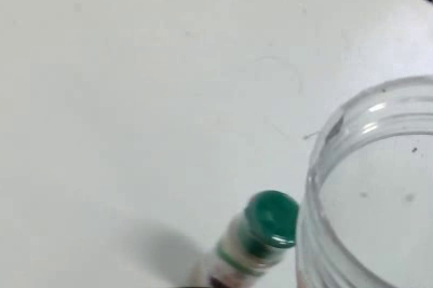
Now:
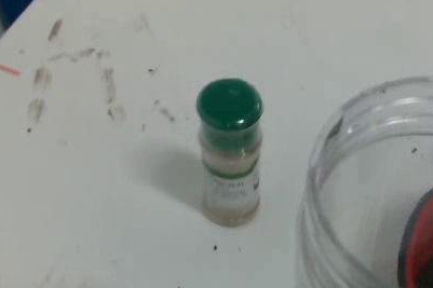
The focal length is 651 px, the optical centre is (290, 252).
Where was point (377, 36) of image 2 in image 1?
[64, 93]
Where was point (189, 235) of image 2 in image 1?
out of view
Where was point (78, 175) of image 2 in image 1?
out of view
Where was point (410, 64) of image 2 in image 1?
[102, 132]
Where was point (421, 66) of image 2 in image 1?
[115, 136]
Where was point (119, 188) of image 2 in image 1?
out of view
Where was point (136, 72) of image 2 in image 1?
out of view
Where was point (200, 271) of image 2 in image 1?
out of view
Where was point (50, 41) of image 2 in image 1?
out of view
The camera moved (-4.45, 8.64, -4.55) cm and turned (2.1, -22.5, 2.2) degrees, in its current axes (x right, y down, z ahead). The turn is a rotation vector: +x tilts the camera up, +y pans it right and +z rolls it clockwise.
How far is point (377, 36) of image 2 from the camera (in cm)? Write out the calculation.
Same point in image 1: (64, 93)
Lens distortion: small
With the camera's turn undone = (64, 93) rotated by (-2.1, 22.5, -2.2) degrees = (324, 130)
Disparity in y = 130 - 36 = 94 px
Pixels from centre = 130 - 252 = -122 px
Depth = (focal length × move down - pixels from centre × move ahead) / disparity = (651 × 8.64 - (-122) × (-4.55)) / 94 = (5624.64 - 555.1) / 94 = 5069.54 / 94 = 53.9 cm
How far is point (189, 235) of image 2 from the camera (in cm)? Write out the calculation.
Same point in image 1: out of view, so can't triangulate
Depth ≈ 43.7 cm
